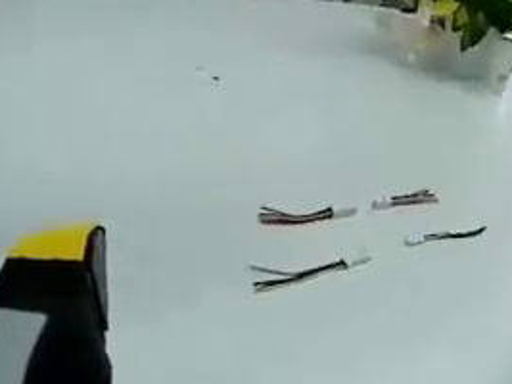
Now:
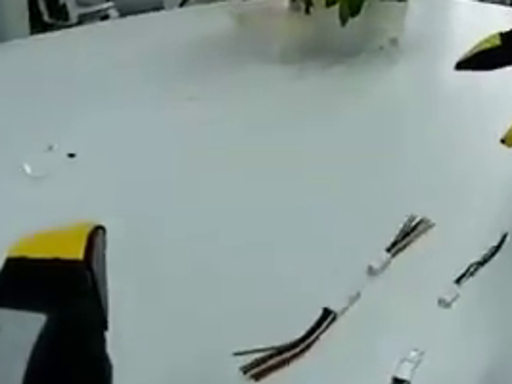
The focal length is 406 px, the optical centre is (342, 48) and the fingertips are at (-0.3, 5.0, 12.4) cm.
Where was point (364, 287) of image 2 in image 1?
[362, 210]
